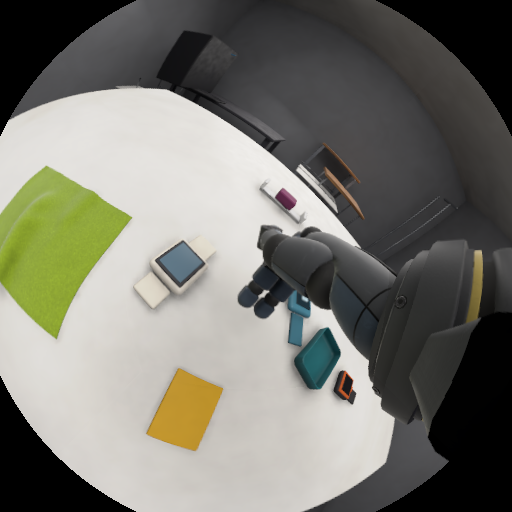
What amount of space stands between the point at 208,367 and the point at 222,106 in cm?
169.6

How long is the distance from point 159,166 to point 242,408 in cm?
37.2

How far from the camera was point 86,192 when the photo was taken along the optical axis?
13.0 centimetres

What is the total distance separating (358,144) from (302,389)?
2.433 m

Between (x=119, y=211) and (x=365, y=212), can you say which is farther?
(x=365, y=212)

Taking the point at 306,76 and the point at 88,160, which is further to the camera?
the point at 306,76

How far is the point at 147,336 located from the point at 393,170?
2.686m

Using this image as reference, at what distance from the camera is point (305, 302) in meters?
0.257

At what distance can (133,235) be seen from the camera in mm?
161

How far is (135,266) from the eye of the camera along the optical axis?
0.488ft

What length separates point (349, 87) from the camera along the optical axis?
1.090 meters

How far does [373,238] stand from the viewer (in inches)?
88.72

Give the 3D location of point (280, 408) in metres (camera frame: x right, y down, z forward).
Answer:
(0.031, 0.194, 0.153)

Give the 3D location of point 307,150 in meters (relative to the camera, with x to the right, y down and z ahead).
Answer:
(0.670, -1.373, 1.852)

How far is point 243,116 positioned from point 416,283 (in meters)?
1.654

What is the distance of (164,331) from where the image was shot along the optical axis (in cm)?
13.7

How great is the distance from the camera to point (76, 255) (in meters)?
0.106

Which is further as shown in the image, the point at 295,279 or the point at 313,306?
the point at 313,306

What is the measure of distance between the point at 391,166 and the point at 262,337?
2564 mm

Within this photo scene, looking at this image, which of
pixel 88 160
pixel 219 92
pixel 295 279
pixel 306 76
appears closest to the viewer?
pixel 295 279

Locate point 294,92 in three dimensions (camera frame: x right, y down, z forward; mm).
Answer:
(478, -2030, 1378)

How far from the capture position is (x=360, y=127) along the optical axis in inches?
54.89

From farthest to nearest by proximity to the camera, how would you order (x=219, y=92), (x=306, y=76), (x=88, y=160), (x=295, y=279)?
(x=219, y=92)
(x=306, y=76)
(x=88, y=160)
(x=295, y=279)
